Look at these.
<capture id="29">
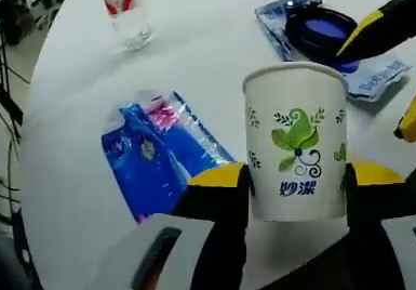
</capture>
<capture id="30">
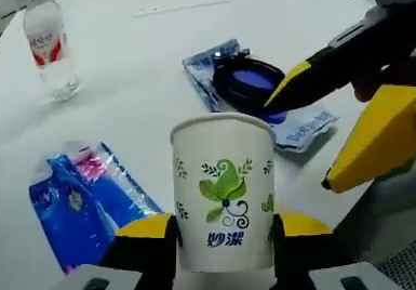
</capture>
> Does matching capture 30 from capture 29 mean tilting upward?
yes
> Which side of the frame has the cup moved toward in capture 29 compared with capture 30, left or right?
right
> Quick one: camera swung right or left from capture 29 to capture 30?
right
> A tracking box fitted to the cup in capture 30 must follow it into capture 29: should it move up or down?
up
